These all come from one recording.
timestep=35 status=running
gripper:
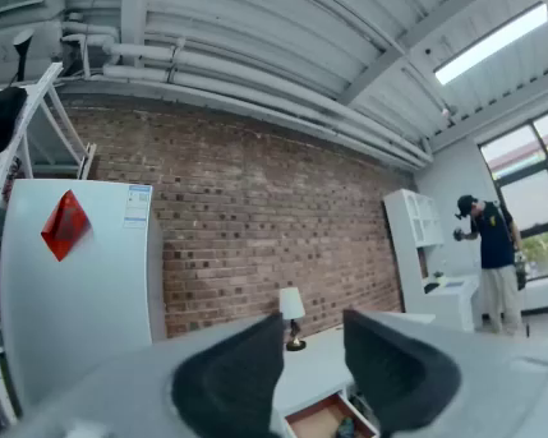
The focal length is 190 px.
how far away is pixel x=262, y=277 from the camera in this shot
about 1.24 m
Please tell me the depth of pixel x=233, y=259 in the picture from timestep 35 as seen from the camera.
about 1.20 m
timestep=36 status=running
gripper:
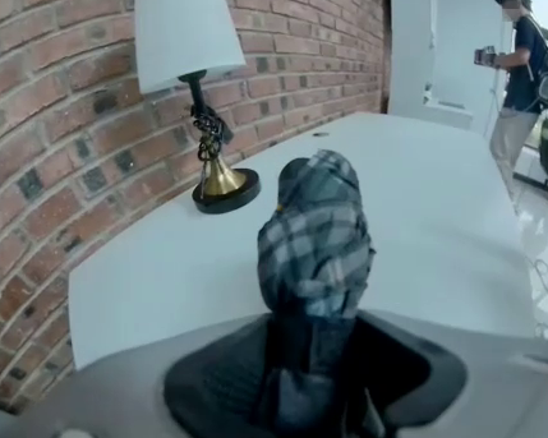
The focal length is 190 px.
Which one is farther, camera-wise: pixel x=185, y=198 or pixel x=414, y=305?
pixel x=185, y=198
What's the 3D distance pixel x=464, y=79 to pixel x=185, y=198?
about 2.75 m
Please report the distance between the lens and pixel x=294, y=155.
about 0.48 m
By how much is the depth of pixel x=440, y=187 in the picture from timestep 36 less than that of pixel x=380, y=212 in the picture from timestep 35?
1.68 m
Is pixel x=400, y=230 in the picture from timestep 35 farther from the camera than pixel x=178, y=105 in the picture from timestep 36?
yes
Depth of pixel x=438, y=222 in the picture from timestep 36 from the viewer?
about 0.22 m
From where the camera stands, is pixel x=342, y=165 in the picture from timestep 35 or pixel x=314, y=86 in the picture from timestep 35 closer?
pixel x=314, y=86 in the picture from timestep 35
